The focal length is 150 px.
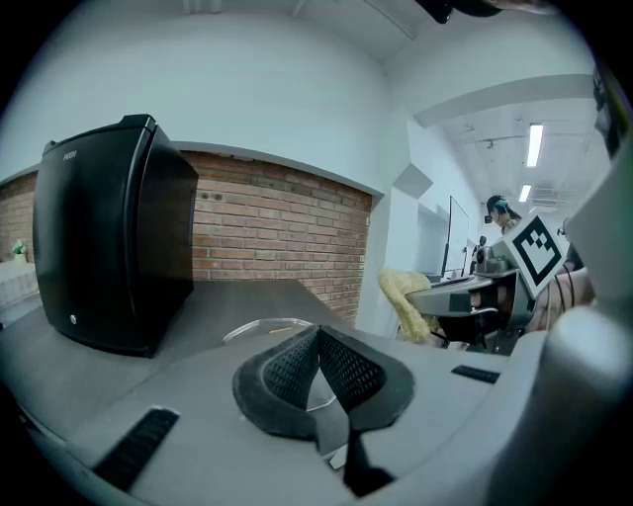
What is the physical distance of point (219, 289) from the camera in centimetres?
61.7

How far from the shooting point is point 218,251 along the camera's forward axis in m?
0.70

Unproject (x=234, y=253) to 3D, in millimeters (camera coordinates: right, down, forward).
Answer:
(-449, 12, 746)

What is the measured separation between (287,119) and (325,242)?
2.561 feet

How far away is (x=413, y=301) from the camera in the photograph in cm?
15.4

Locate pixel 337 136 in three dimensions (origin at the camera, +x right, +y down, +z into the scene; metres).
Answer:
(0.124, -0.718, 0.797)

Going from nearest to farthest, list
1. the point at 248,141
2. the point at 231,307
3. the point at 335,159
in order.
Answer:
the point at 231,307
the point at 248,141
the point at 335,159

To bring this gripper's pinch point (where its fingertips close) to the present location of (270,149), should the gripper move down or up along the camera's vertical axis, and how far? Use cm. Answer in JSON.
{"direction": "up", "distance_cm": 55.3}

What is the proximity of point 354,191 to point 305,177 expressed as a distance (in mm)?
405

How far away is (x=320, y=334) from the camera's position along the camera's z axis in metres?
0.10

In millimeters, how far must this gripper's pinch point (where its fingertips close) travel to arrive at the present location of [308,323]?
383

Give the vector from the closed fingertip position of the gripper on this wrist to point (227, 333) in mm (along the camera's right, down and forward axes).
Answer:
(-255, 173, 234)

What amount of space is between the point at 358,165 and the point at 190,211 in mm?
967

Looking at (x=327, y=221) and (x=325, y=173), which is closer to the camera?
(x=325, y=173)

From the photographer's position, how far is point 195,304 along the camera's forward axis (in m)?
0.44

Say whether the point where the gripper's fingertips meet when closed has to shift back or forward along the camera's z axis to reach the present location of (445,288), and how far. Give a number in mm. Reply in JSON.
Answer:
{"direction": "forward", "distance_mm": 24}

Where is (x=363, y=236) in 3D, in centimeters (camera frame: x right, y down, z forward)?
(36.4, -11.7, 116.3)

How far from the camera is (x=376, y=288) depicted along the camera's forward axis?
1088 mm

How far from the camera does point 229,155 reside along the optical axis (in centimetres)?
65.5

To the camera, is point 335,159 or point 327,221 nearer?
point 335,159

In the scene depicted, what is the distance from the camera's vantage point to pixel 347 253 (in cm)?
110.8

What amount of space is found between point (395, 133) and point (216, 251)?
147.7 centimetres

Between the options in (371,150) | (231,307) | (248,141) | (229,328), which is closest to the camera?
(229,328)

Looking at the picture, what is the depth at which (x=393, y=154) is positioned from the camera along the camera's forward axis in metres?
0.95

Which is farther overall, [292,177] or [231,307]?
[292,177]

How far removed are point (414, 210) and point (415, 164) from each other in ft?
1.37

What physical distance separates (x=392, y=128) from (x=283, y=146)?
3.070ft
